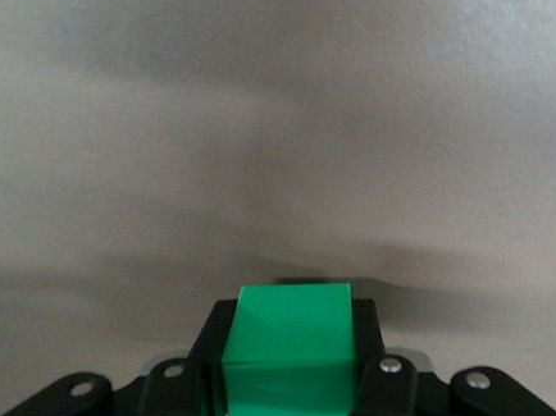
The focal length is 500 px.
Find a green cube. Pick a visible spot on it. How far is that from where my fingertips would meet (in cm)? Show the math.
Where the fingertips would meet: at (294, 325), depth ≈ 16.4 cm
Green cube: at (288, 359), depth ≈ 12.3 cm
Ahead = object depth − fingertip depth = 12.3 − 16.4 = -4.1 cm
Right of the fingertips ≈ 0.1 cm
Down from the fingertips ≈ -0.7 cm
Straight-line distance = √(ahead² + right² + down²) = √((-4.1)² + 0.1² + (-0.7)²) = 4.2 cm
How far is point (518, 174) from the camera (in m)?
0.15
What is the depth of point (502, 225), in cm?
15.7
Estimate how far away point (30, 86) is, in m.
0.16
